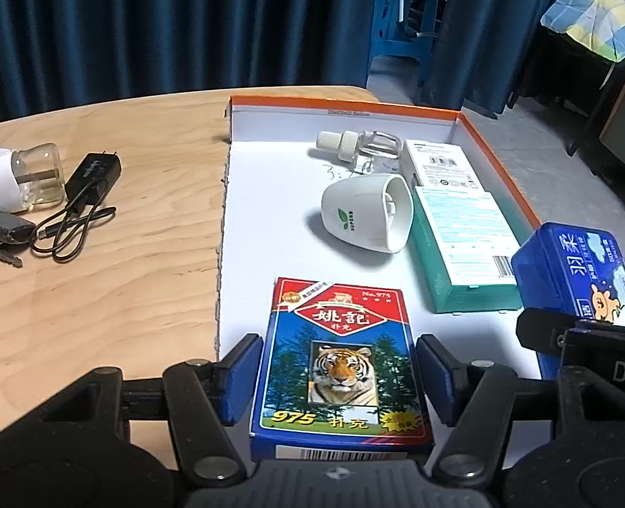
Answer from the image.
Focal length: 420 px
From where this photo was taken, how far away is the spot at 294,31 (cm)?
100.9 cm.

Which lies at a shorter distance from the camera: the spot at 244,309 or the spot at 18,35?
The spot at 244,309.

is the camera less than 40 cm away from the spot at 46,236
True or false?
True.

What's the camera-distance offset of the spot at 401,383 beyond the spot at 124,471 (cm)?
7.0 cm.

